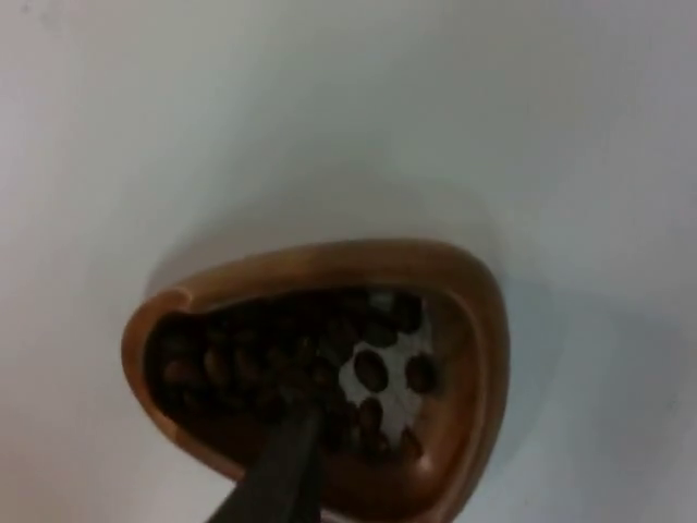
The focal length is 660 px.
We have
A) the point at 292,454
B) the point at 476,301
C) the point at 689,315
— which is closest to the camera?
the point at 292,454

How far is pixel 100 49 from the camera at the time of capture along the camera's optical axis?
6.77 inches

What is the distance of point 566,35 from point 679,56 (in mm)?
29

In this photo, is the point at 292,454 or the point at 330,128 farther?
the point at 330,128

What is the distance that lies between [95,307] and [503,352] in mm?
110

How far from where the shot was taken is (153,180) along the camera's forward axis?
0.178 metres

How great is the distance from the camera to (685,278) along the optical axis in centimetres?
17.7

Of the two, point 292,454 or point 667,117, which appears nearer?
point 292,454

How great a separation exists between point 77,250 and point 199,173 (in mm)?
40

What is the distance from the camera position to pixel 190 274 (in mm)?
182

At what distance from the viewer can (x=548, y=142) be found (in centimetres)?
17.2

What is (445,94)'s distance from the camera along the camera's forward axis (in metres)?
0.171

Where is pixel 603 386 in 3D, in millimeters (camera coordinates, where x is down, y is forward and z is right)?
(29, 184, 70)

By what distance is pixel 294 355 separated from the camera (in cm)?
17.5

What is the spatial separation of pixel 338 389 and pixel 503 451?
0.051 meters

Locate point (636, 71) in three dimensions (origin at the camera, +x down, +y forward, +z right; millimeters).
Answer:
(-53, 168, 73)

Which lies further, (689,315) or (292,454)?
(689,315)

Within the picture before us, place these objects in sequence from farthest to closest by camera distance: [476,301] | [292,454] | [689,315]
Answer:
[689,315], [476,301], [292,454]

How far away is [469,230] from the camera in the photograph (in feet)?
0.581

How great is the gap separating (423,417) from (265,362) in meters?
0.044

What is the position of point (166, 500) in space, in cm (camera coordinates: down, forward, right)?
(6.4, 19.4, -5.3)

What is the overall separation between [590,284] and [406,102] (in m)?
0.069

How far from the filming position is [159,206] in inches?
7.04
